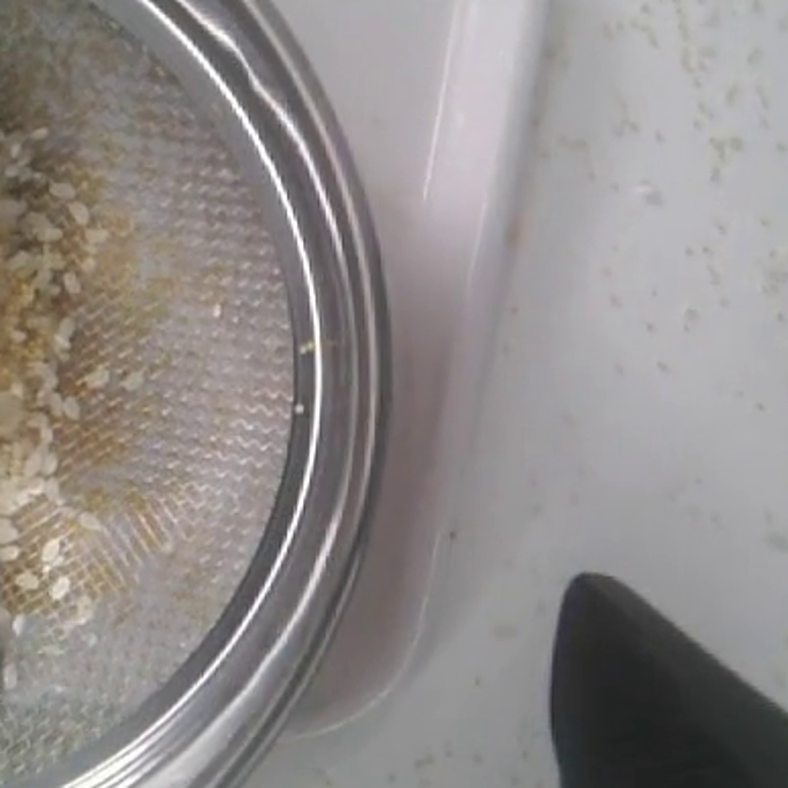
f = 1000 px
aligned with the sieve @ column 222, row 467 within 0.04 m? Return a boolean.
True

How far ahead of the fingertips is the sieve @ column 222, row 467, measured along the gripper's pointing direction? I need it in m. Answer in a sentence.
The approach-axis offset between the TCP and the sieve @ column 222, row 467 is 0.104 m.

